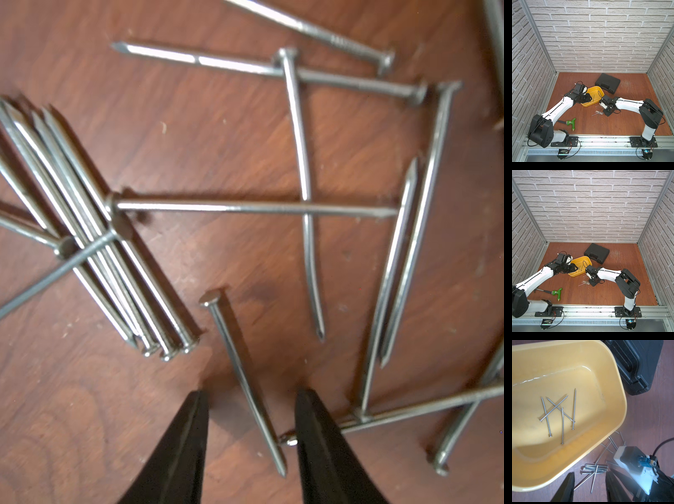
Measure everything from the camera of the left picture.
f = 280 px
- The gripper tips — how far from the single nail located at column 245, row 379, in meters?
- 0.012 m
